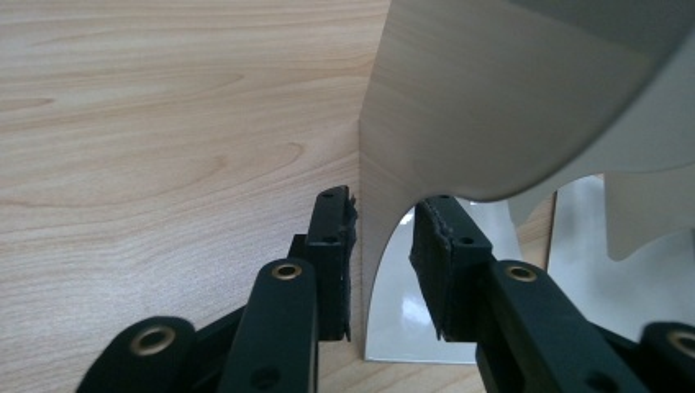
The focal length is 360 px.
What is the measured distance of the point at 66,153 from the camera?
16.7cm

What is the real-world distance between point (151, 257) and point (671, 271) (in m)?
0.269

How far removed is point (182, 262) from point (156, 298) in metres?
0.017

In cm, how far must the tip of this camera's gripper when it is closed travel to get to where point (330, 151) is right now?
9.3

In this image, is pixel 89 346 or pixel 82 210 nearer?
pixel 89 346

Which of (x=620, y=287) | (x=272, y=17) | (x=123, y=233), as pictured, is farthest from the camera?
(x=272, y=17)

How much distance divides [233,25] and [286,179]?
0.433ft

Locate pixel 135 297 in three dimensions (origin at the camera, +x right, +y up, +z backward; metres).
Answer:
(-0.084, -0.040, -0.140)

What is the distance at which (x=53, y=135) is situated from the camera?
0.559 feet

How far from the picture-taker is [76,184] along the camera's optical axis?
16.0 centimetres

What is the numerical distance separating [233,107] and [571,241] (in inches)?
8.05

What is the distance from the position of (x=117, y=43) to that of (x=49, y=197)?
4.31 inches

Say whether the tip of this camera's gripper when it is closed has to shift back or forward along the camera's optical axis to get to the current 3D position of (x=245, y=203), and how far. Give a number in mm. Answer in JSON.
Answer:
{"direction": "forward", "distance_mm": 58}

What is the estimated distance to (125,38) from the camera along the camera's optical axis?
0.216 meters

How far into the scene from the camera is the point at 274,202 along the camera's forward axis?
0.573ft

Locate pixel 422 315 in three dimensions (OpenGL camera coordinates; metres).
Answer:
(0.033, -0.053, -0.160)

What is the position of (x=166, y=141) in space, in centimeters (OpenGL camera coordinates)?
(-9.3, 2.8, -18.1)

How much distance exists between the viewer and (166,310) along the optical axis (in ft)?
0.459

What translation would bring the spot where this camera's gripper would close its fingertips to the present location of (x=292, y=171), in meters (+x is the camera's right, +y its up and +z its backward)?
(-0.039, 0.021, -0.073)

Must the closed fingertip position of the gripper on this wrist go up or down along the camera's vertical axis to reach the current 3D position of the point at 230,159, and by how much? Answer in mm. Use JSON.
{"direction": "up", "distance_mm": 27}

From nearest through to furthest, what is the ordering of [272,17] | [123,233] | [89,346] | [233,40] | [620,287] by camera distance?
[89,346] < [123,233] < [620,287] < [233,40] < [272,17]

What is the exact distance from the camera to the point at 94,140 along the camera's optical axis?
0.173 m

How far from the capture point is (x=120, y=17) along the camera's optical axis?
22.5 cm

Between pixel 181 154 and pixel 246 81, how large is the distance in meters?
0.065

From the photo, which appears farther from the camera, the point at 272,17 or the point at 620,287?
the point at 272,17

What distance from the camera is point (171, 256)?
0.151 m

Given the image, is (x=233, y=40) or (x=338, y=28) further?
(x=338, y=28)
